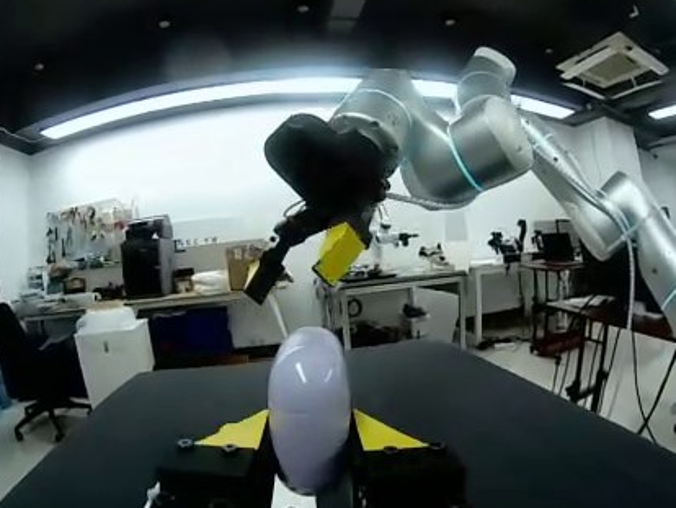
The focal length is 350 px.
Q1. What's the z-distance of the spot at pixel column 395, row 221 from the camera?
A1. 10.8 feet

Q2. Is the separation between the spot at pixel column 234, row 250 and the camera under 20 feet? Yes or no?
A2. Yes

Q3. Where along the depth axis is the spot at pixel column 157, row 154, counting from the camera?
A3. 9.7 feet

